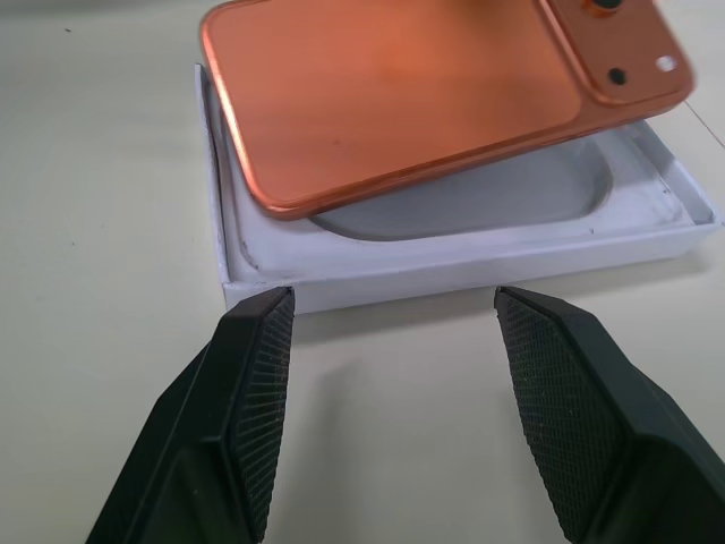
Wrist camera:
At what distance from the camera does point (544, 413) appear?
Approximately 7.6 cm.
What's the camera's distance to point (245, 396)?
Approximately 6.3 cm.
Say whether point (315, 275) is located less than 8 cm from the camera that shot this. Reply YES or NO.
NO.
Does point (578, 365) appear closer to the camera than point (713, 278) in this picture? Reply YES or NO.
YES.
